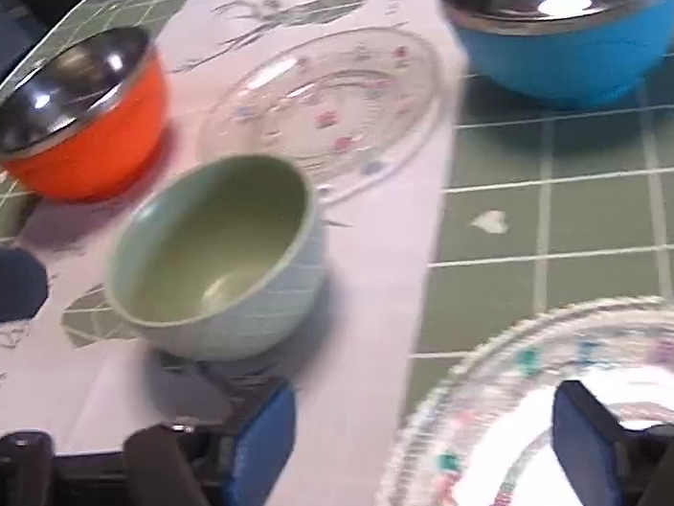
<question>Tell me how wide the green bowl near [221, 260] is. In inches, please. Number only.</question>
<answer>3.7</answer>
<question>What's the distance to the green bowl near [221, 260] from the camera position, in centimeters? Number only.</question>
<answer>32.9</answer>
